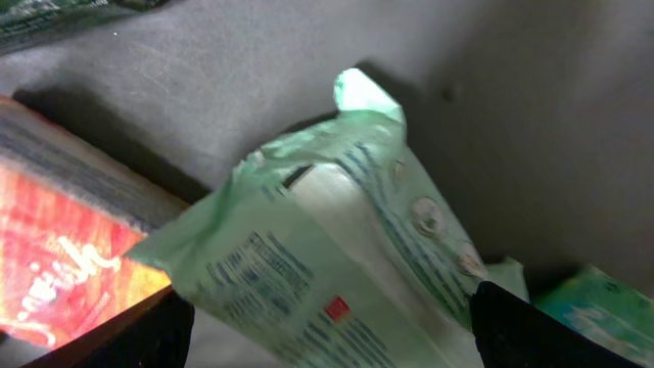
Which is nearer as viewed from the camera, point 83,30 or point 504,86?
point 83,30

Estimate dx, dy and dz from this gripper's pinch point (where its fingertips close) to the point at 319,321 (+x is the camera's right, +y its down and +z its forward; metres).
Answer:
(-0.002, -0.001, -0.015)

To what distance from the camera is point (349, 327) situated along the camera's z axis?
0.269 ft

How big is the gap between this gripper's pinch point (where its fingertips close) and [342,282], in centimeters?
2.0

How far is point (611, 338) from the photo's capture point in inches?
4.31

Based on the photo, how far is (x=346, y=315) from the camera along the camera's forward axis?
0.081 m

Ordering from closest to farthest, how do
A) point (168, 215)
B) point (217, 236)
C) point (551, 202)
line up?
1. point (217, 236)
2. point (168, 215)
3. point (551, 202)

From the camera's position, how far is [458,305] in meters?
0.089

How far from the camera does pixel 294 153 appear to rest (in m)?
0.081

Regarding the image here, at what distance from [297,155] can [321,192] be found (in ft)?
0.038

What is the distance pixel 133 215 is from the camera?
0.088m

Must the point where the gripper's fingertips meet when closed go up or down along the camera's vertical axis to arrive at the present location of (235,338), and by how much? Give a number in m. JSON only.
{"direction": "down", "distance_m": 0.028}

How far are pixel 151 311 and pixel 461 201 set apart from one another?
0.103 m

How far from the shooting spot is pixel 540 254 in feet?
0.443

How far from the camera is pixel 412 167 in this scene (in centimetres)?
9.3

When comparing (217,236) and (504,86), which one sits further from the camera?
(504,86)

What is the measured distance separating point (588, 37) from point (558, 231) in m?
0.072

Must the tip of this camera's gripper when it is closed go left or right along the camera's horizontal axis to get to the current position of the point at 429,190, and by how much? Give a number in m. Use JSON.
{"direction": "right", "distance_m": 0.030}

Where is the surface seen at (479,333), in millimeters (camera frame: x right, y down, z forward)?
(40, 40, 89)

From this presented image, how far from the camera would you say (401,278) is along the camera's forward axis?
0.272 feet

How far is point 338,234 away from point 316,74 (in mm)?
49

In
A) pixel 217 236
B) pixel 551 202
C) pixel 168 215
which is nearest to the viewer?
pixel 217 236

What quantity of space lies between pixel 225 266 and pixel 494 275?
103 millimetres

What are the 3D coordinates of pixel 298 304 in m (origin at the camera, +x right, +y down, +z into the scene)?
(-0.007, 0.028, 0.078)

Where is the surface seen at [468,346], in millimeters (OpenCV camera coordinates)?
(38, 44, 90)

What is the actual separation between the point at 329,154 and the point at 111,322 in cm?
6.0

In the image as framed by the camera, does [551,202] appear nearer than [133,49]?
No
